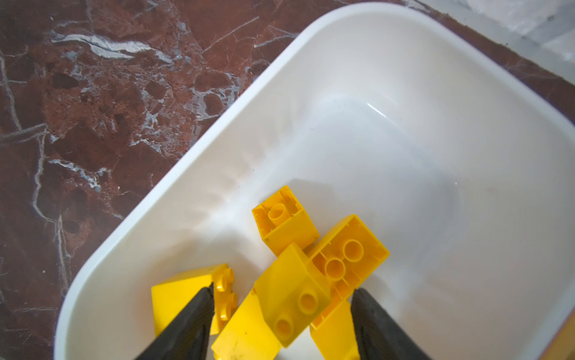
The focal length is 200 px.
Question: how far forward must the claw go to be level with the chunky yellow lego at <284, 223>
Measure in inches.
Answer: 1.6 in

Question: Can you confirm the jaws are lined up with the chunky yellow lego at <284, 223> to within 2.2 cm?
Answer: yes

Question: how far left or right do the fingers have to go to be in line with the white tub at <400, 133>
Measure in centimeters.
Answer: right by 9.4 cm

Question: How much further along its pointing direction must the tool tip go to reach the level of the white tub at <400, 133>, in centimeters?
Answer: 9.1 cm

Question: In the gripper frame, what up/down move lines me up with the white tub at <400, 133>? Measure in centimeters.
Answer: up by 4.8 cm

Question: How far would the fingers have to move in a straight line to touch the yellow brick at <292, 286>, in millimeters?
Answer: 8 mm

